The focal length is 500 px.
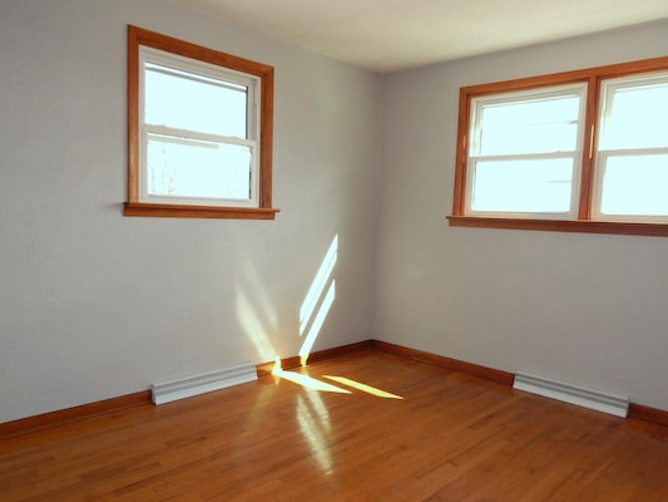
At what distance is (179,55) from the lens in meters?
3.53

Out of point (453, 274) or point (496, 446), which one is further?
point (453, 274)

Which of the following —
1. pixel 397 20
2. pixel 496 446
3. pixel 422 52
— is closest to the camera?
pixel 496 446

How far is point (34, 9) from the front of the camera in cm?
289

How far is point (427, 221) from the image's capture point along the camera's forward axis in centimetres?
462

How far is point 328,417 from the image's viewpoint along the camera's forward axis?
10.8 feet

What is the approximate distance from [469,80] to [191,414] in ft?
11.3

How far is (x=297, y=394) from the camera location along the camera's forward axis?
372 centimetres

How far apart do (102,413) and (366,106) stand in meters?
3.42

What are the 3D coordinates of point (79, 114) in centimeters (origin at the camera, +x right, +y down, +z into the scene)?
(-152, -81, 309)

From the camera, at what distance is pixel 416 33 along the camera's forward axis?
376 centimetres

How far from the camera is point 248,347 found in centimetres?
406

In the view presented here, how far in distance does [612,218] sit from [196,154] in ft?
10.0

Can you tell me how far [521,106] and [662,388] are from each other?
7.81ft

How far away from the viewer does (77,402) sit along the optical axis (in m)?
3.16

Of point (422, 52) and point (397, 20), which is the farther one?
point (422, 52)

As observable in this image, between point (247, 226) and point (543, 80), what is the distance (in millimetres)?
2578

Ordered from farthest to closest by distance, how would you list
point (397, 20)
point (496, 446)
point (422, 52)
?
point (422, 52)
point (397, 20)
point (496, 446)

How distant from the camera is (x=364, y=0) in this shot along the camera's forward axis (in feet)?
10.6

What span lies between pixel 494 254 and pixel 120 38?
3.15 meters

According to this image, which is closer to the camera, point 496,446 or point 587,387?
point 496,446

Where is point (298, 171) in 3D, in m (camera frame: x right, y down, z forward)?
(-0.30, -0.68, 4.30)

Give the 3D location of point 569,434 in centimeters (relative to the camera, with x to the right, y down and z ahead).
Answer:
(151, 117, 309)
